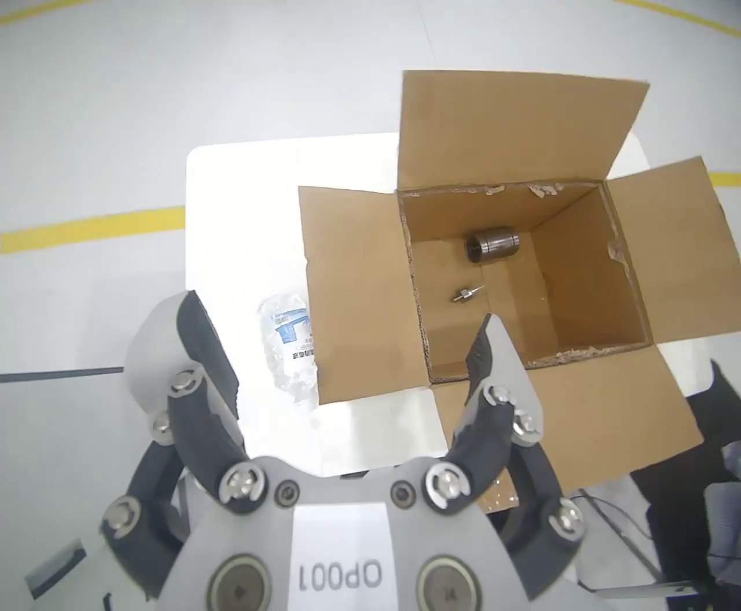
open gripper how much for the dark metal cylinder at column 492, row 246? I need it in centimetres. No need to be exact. Close to 5 centimetres.
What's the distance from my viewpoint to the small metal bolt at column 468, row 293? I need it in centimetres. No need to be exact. Maybe 46 centimetres.
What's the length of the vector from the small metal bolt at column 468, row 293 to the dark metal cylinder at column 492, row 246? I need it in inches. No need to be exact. Around 3 inches, point to point.
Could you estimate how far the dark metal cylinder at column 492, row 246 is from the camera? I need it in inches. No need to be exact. The dark metal cylinder at column 492, row 246 sits about 18 inches away.
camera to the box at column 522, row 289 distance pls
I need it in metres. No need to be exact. The box at column 522, row 289 sits about 0.49 metres away.
